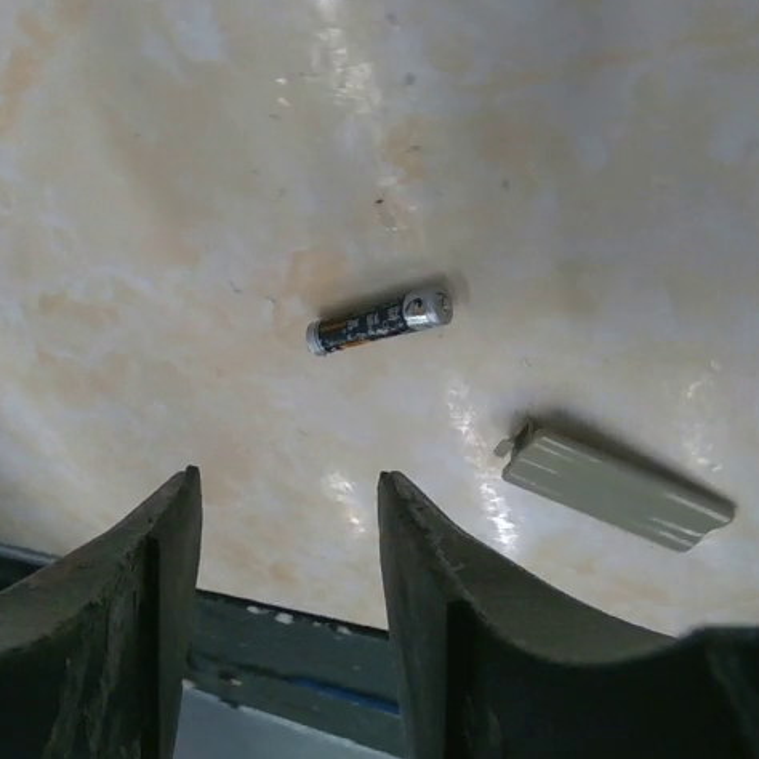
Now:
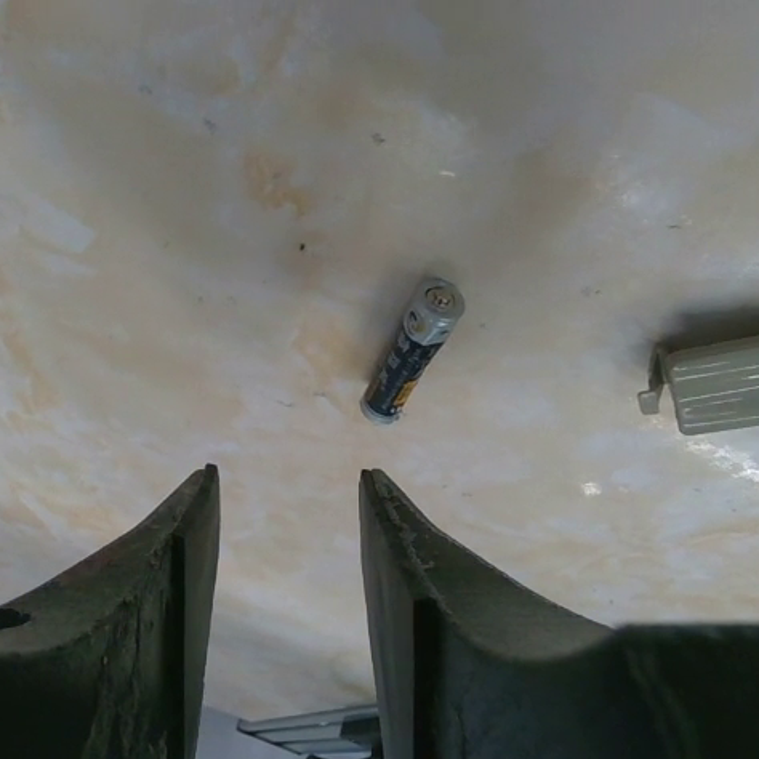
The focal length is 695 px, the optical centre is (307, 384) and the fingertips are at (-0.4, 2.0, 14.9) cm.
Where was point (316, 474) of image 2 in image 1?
[196, 350]
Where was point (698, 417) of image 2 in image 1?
[517, 472]
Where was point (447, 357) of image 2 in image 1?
[400, 340]
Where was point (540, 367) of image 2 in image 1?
[448, 384]
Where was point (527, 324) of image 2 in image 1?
[470, 354]
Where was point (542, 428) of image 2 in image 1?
[405, 420]
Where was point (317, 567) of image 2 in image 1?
[106, 416]
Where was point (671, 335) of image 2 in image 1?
[541, 416]
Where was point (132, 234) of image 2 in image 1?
[257, 88]
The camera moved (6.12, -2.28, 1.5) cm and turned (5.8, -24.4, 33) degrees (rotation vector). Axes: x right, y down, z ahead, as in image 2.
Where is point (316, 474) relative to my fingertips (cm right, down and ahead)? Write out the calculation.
Match in image 1: (196, 350)
Lens distortion: small
Without the rotation = (196, 350) rotated by (-5.8, 24.4, -33) degrees = (501, 400)
Parallax in x = 501 - 316 = 185 px
Pixels from centre = 501 - 307 = 194 px
Depth = (focal length · move right - pixels from centre · move ahead) / parallax = (695 · 6.12 - 194 · 1.5) / 185 = (4253.4 - 291) / 185 = 3962.4 / 185 = 21.4 cm
Right of the camera = (x - centre x) · depth / focal length = (316 - 307) · 21.4 / 695 = 0.3 cm
Down from the camera = (y - centre y) · depth / focal length = (474 - 384) · 21.4 / 695 = 2.8 cm
From the fingertips = (right, down, depth) - fingertips = (0.3, 2.8, 21.4) - (-0.4, 2.0, 14.9) = (0.7, 0.8, 6.5) cm
Between the fingers? no
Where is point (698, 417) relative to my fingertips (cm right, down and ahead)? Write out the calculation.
Match in image 1: (517, 472)
Lens distortion: small
Without the rotation = (517, 472) rotated by (-5.8, 24.4, -33) degrees = (946, 308)
Parallax in x = 946 - 698 = 248 px
Pixels from centre = 946 - 307 = 639 px
Depth = (focal length · move right - pixels from centre · move ahead) / parallax = (695 · 6.12 - 639 · 1.5) / 248 = (4253.4 - 958.5) / 248 = 3294.9 / 248 = 13.3 cm
Right of the camera = (x - centre x) · depth / focal length = (698 - 307) · 13.3 / 695 = 7.5 cm
Down from the camera = (y - centre y) · depth / focal length = (417 - 384) · 13.3 / 695 = 0.6 cm
From the fingertips = (right, down, depth) - fingertips = (7.5, 0.6, 13.3) - (-0.4, 2.0, 14.9) = (7.9, -1.4, -1.6) cm
Between the fingers? no
